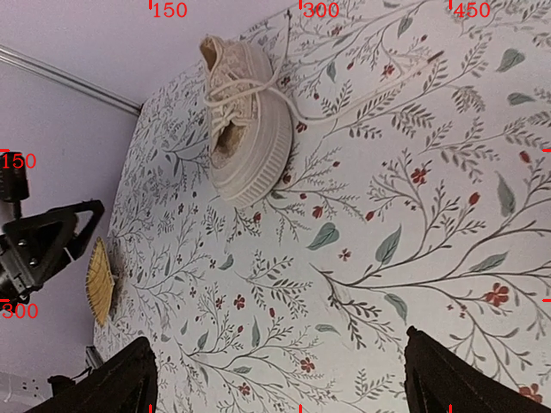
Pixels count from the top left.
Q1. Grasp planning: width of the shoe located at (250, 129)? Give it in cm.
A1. roughly 9.5cm

